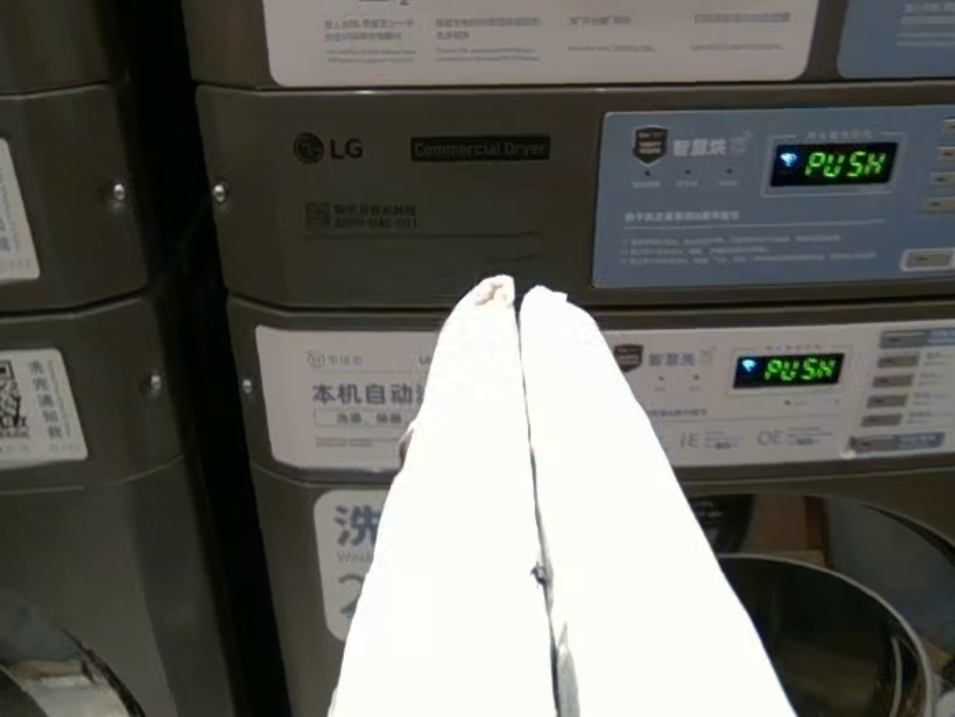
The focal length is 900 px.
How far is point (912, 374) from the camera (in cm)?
57.3
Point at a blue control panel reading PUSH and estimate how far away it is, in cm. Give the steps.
Location: (770, 195)
Edge pixels: (845, 108), (850, 280)
Apparent size = √((850 - 845)² + (280 - 108)²) = 172 px
Real size ≈ 10.3 cm
Distance = focal length · real size / apparent size = 900 · 10.3 / 172 = 53.9 cm
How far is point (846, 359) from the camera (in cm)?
56.6
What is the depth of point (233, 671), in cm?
76.9
